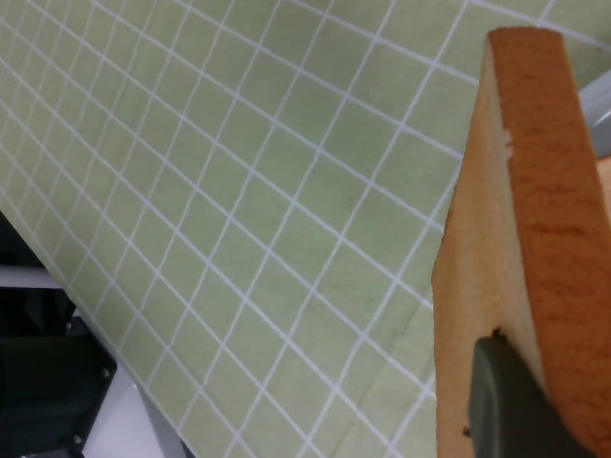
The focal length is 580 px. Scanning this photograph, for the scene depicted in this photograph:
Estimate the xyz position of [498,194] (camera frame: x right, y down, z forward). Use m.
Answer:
(0.036, -0.006, 0.108)

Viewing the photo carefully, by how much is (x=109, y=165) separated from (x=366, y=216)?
311 mm

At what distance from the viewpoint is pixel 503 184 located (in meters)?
0.102

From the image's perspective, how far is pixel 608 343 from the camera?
7.9 centimetres

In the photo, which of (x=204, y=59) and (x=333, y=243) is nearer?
(x=333, y=243)

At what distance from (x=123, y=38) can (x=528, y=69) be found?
1.805 ft

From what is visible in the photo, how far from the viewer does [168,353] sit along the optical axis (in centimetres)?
47.7

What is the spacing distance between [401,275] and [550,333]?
0.887ft

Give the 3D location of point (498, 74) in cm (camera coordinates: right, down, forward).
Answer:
(3.7, -3.0, 11.2)

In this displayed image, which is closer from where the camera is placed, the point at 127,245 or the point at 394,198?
the point at 394,198

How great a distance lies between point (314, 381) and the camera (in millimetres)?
379

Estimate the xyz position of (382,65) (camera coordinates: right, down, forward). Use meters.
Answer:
(0.051, -0.109, 0.385)

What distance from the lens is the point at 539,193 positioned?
9.5 centimetres

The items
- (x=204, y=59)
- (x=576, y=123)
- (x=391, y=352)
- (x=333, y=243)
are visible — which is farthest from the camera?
(x=204, y=59)

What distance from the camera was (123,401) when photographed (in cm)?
50.8

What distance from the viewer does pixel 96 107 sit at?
60.1 cm

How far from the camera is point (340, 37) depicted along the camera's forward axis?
0.412m

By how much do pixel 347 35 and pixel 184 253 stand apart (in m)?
0.216

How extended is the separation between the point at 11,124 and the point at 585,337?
768mm

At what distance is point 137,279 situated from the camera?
518 millimetres

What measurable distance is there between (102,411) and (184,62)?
1.059ft

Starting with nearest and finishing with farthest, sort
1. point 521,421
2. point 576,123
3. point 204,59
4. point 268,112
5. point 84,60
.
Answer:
point 521,421 < point 576,123 < point 268,112 < point 204,59 < point 84,60

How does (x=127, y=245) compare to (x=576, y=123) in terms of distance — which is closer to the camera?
(x=576, y=123)
